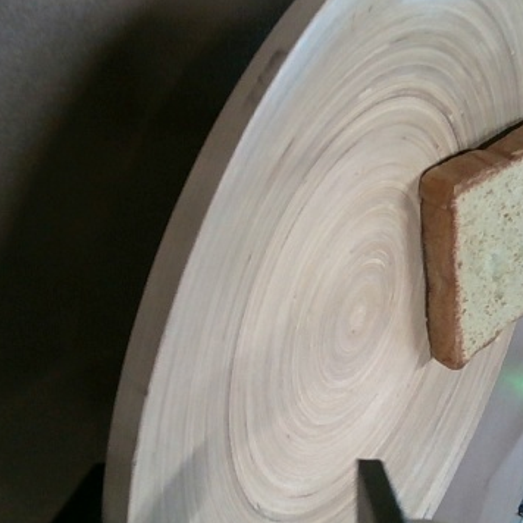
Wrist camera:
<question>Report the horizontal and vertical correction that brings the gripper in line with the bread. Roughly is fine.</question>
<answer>13cm to the right, then 8cm up.</answer>
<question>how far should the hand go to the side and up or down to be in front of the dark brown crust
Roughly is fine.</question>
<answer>9cm to the right, then 10cm up.</answer>
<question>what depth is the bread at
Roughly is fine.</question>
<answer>About 27cm.</answer>
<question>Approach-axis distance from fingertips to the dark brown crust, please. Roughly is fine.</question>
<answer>About 9cm.</answer>
